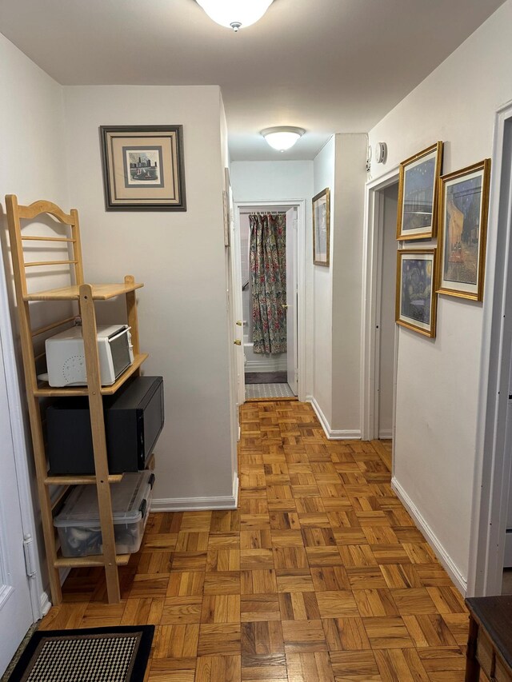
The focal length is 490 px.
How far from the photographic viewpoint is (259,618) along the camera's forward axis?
6.63ft

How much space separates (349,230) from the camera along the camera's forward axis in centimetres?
364

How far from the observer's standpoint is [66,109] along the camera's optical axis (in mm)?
2471

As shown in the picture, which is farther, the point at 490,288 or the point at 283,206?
the point at 283,206

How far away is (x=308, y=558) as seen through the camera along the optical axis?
7.94ft

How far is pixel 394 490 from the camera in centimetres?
306

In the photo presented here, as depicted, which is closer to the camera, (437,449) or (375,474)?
(437,449)

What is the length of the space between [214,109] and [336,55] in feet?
2.27

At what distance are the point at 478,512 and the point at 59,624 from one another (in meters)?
1.78

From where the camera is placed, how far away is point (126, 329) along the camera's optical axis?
2.20 metres

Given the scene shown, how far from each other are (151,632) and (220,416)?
3.73 feet

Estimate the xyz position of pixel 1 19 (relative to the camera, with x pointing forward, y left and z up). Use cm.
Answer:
(171, 90, 113)

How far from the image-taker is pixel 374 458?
140 inches

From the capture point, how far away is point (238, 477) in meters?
3.26

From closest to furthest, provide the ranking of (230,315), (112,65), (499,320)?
1. (499,320)
2. (112,65)
3. (230,315)

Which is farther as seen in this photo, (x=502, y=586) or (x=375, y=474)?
(x=375, y=474)

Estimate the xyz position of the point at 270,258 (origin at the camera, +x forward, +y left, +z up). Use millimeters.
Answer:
(6086, -175, 1032)

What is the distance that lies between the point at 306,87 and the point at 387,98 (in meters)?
0.52

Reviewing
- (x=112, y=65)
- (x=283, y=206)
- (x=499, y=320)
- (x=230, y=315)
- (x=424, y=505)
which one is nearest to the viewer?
(x=499, y=320)

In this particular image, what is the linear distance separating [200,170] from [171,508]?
1916 mm

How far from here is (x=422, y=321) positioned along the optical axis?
2506 mm

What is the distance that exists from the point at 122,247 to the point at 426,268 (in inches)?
62.6

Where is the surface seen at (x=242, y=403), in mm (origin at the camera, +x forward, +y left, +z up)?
(4898, 133, -629)
